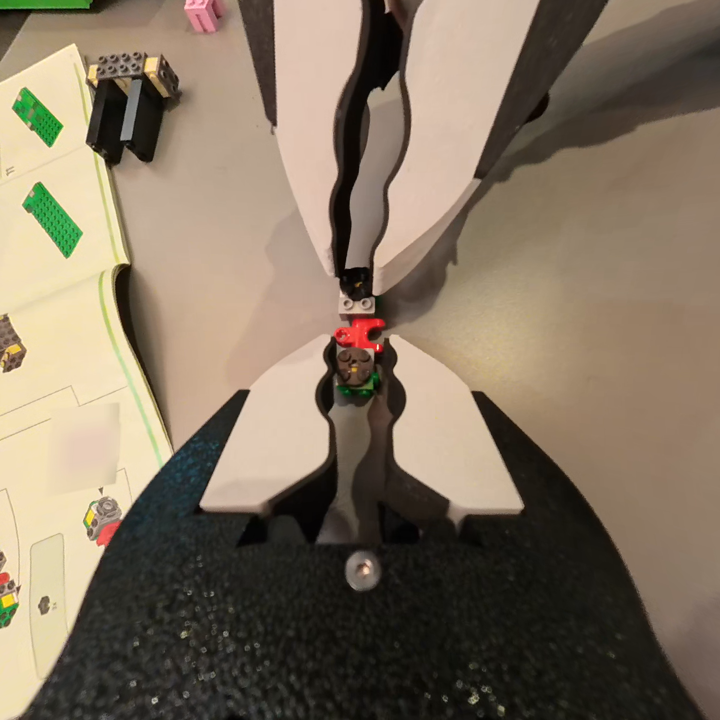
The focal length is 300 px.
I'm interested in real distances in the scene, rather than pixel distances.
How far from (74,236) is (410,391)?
0.227 m

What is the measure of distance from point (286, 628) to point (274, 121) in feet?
0.426

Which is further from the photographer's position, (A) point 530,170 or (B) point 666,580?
(A) point 530,170

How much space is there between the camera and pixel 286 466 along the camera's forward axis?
0.071m

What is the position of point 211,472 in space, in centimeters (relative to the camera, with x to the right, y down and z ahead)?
(-3.4, 2.6, 6.9)

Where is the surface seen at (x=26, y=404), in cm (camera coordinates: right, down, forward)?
(-16.6, 2.2, 15.1)

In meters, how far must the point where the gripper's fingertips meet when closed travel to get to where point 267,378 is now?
0.056

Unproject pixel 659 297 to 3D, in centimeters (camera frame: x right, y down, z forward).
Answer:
(13.6, -2.9, 13.7)

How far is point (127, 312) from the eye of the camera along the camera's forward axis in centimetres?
17.0

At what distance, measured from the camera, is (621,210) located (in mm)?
149

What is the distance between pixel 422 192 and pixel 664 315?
0.128 metres

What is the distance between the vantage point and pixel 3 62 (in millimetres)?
239

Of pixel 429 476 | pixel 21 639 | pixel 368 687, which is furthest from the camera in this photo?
pixel 21 639

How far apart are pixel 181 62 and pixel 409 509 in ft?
1.039

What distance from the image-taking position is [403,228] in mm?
103

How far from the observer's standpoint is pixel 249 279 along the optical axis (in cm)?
16.6

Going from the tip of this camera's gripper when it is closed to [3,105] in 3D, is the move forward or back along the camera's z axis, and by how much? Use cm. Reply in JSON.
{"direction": "forward", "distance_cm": 7.8}

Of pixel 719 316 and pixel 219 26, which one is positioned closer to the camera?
pixel 719 316

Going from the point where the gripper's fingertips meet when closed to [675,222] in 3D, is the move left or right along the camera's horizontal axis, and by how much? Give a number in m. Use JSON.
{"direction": "right", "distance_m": 0.150}

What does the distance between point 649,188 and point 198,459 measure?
226 millimetres

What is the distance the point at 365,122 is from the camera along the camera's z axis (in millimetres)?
134

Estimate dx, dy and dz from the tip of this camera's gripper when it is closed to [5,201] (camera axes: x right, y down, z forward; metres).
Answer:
(-0.234, -0.095, 0.055)

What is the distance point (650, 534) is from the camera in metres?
0.117

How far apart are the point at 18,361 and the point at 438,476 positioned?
0.209 metres

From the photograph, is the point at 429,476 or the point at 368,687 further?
the point at 429,476

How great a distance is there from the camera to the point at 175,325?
0.539ft

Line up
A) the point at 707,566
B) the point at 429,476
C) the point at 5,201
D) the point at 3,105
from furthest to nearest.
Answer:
1. the point at 3,105
2. the point at 5,201
3. the point at 707,566
4. the point at 429,476
